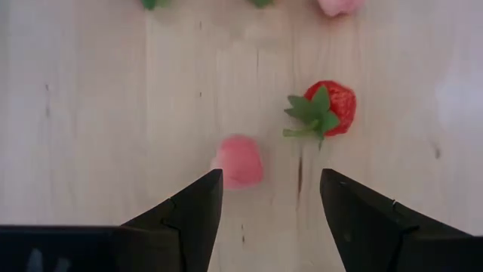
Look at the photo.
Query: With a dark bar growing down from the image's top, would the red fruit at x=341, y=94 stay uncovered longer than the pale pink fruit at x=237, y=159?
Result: no
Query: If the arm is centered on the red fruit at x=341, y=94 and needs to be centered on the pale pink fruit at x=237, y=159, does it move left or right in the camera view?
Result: left
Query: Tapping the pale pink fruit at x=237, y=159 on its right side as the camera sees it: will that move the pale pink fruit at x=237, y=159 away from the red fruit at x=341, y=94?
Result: yes
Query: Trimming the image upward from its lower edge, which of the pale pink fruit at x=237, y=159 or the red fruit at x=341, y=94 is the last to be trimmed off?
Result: the red fruit
